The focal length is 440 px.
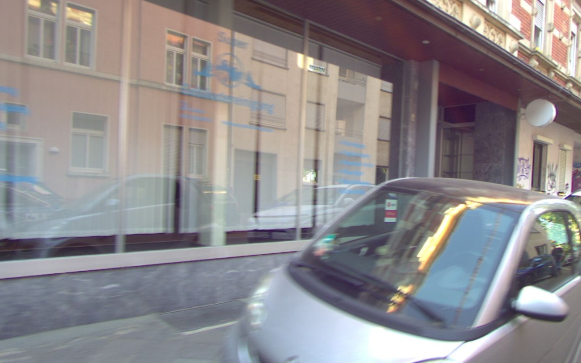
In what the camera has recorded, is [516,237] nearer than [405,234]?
Yes

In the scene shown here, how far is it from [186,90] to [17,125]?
4.91 feet

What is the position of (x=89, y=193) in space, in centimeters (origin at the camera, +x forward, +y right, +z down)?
(456, -197, 12)

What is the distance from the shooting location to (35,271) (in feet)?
12.5

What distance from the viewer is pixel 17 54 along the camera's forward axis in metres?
4.19

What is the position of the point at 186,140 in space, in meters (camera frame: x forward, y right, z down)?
(5.22, -1.17, -0.45)

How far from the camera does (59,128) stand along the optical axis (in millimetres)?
4370

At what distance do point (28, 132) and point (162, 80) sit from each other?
1.47 m

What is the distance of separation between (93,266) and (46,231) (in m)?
0.64

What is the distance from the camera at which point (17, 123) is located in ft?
13.6

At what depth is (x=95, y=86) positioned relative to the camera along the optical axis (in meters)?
4.57

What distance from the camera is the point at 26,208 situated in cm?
424

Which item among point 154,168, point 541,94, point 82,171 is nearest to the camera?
point 82,171

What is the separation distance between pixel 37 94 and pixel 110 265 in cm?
162

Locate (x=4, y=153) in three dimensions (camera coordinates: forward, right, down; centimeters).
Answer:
(407, -247, -23)

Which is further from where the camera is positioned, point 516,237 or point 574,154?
point 574,154

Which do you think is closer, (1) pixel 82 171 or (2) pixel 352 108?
(1) pixel 82 171

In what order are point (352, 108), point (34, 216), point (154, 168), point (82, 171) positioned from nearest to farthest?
point (34, 216) → point (82, 171) → point (154, 168) → point (352, 108)

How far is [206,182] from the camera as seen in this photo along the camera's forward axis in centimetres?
520

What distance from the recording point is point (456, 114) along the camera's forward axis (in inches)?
411

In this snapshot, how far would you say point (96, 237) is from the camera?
191 inches

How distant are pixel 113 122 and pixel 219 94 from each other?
110cm

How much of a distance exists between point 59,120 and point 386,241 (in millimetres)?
3227
